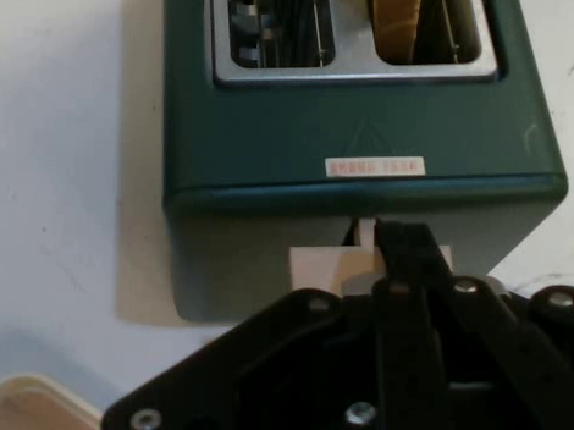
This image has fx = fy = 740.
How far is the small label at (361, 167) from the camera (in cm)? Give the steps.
True size ≈ 3.0 cm
Edge pixels: (325, 167), (424, 167)
Size in pixels = 424 - 325 = 99 px
Distance from the camera = focal length · true size / size in pixels = 740 · 3.0 / 99 = 22.4 cm
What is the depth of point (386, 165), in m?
0.222
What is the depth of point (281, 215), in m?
0.219
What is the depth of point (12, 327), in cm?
34.9
